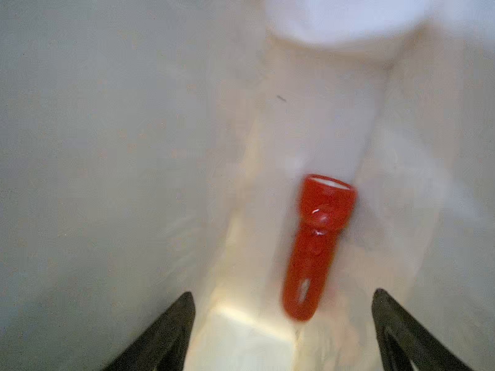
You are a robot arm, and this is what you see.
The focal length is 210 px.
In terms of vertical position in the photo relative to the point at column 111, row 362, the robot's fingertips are further up.
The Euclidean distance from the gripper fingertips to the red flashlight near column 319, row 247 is 3.3 in.
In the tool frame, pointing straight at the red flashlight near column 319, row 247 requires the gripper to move down.
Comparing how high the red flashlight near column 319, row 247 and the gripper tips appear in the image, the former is higher.
